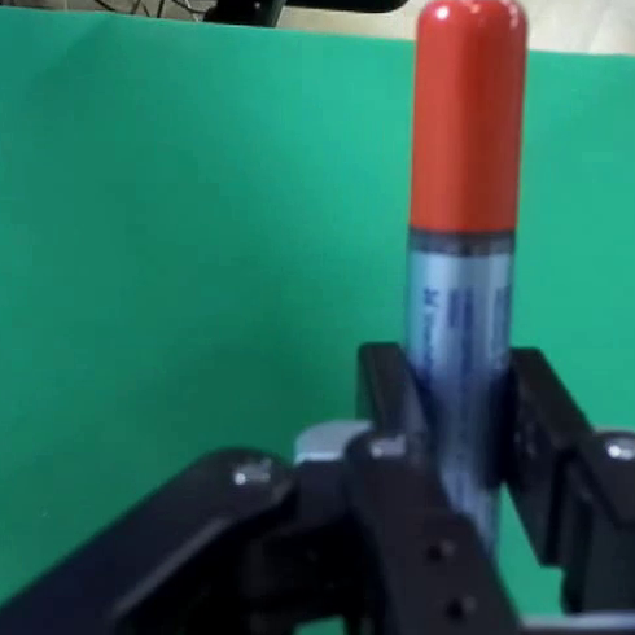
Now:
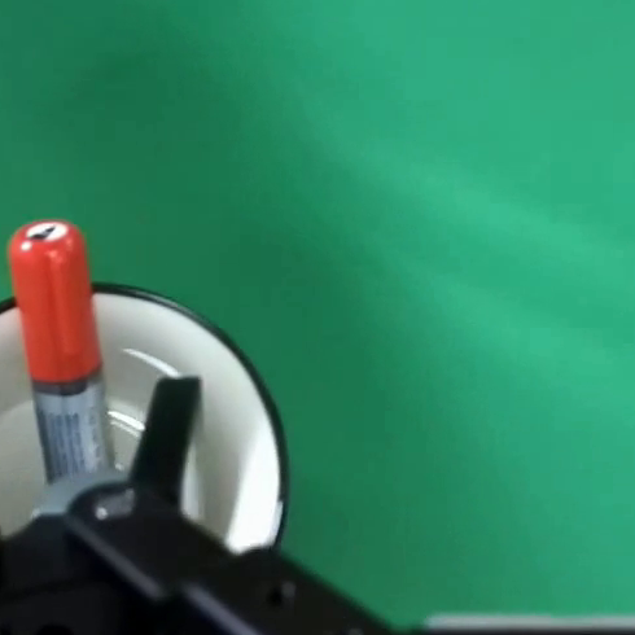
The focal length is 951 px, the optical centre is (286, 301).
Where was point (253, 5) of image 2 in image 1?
[371, 300]
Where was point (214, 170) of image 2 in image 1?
hidden
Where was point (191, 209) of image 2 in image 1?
hidden
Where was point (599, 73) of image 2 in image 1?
out of view
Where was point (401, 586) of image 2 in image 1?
out of view
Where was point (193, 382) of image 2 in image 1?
on the gripper
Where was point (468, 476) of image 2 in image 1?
out of view
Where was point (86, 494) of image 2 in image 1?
on the gripper
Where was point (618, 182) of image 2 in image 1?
out of view
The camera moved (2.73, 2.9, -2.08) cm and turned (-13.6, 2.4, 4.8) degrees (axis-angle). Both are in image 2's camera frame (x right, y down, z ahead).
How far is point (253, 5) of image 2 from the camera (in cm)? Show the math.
In image 1: (371, 300)
Lens distortion: small
With the camera's turn undone = (371, 300) rotated by (13.6, -2.4, -4.8) degrees = (323, 65)
Shift in x = 323 - 253 = 70 px
Pixels from centre = 323 - 286 = 37 px
Depth = (focal length * move right - pixels from centre * move ahead) / shift = (951 * 2.73 - 37 * (-2.08)) / 70 = (2596.23 - (-76.96)) / 70 = 2673.19 / 70 = 38.2 cm
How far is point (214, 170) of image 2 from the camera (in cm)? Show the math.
In image 1: hidden, so can't triangulate
Depth by eye: about 35.1 cm
